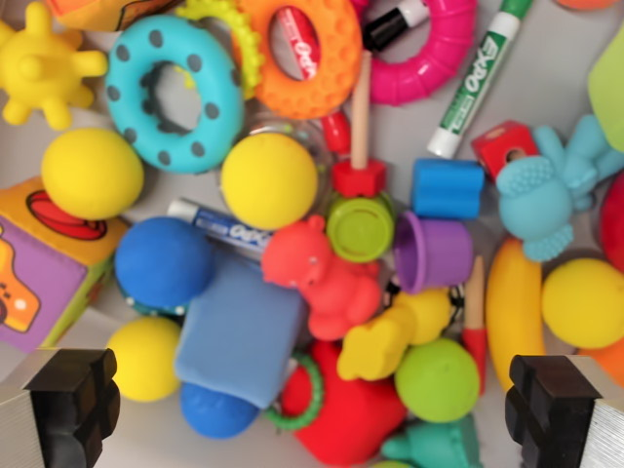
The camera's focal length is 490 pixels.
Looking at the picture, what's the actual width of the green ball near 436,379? 58 mm.
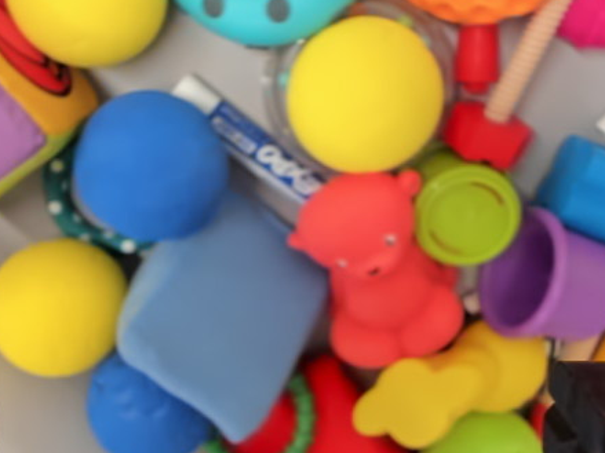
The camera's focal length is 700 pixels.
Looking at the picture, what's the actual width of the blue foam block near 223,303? 78 mm.
